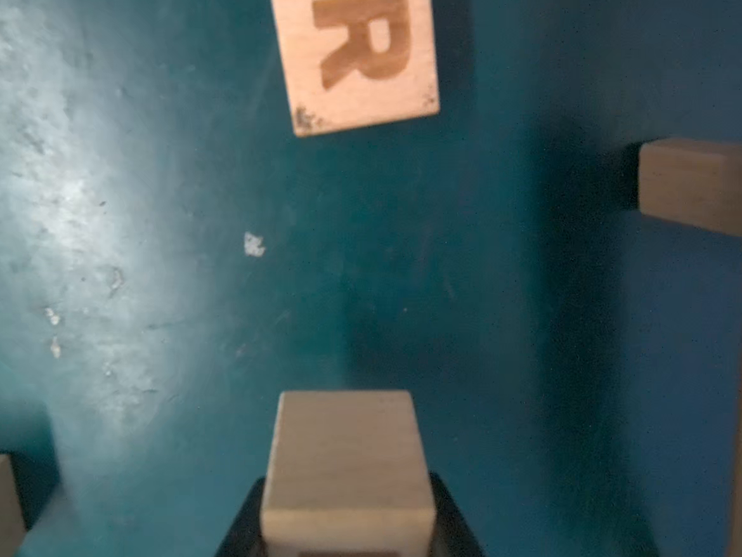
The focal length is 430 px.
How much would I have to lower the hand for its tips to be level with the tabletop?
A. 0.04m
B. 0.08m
A. 0.04m
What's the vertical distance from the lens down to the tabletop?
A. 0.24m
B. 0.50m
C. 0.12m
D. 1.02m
C. 0.12m
